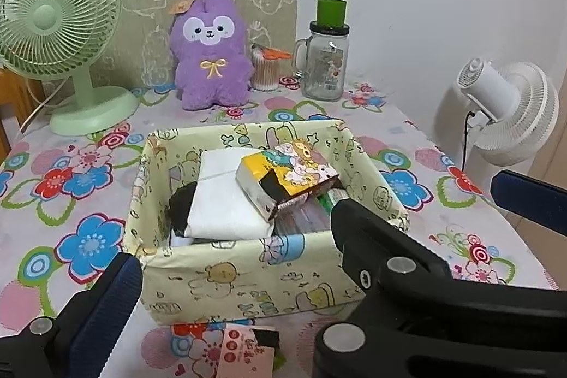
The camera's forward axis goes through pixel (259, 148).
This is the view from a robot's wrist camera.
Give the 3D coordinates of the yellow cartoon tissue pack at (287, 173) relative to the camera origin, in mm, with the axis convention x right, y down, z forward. (18, 7, 270)
